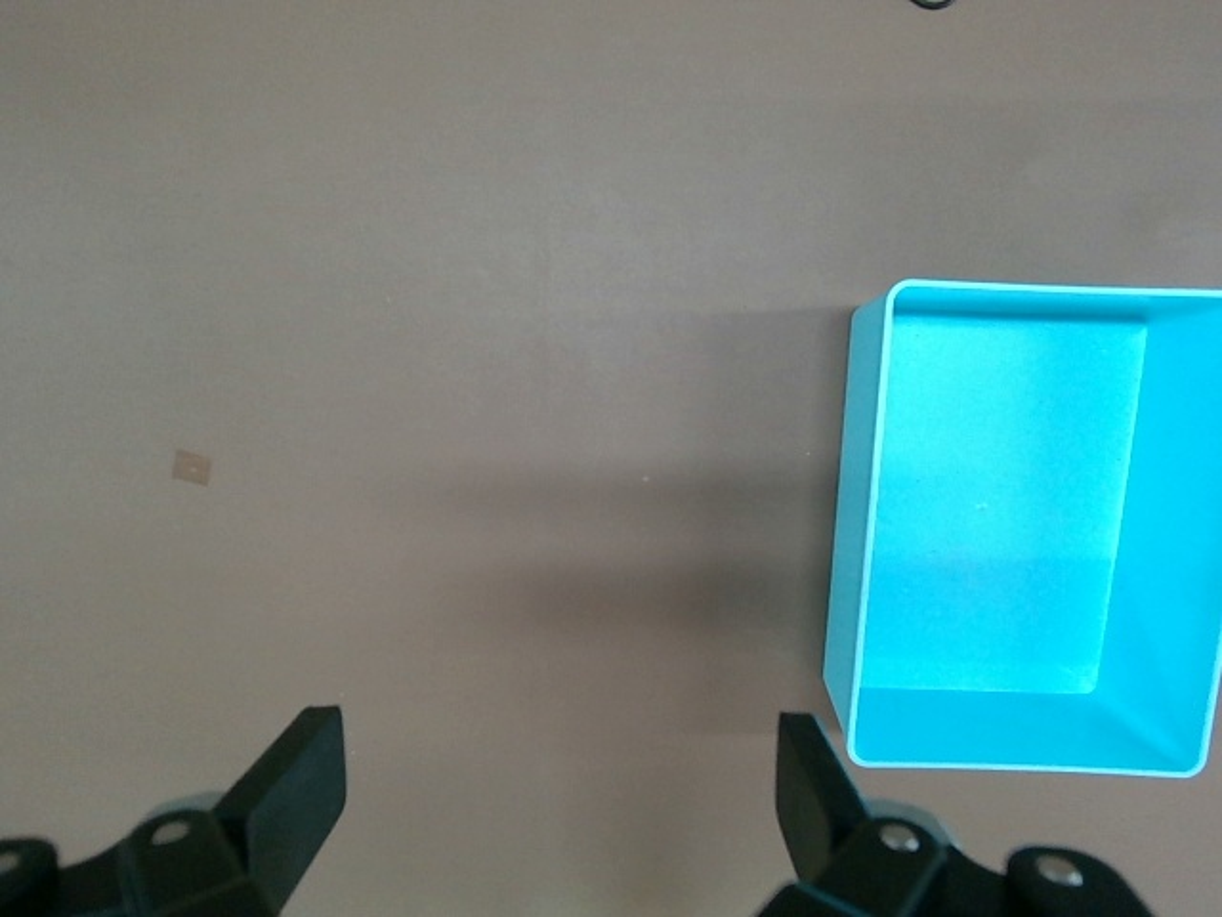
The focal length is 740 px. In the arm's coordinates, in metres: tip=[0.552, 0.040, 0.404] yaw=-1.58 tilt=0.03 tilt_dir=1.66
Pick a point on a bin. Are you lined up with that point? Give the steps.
Bin: pixel (862, 499)
Where the gripper would land: (610, 476)
Offset right in the picture ≈ 0.169 m
Offset up in the picture ≈ -0.006 m
Picture right, in the arm's axes = (cos(yaw), sin(yaw)) = (cos(-1.58), sin(-1.58)) = (-0.009, -1.000)
Picture up, in the arm's axes = (-sin(yaw), cos(yaw)) = (1.000, -0.009)
Move = offset right × picture right + offset up × picture up = 0.169 × (-0.009, -1.000) + (-0.006) × (1.000, -0.009) = (-0.008, -0.169) m
Goal = tip + move = (0.552, 0.040) + (-0.008, -0.169) = (0.544, -0.129) m
Length of the move = √((-0.008)² + (-0.169)²) = 0.169 m
Lined up (within 0.02 m)? 0.169 ≥ 0.02, so no
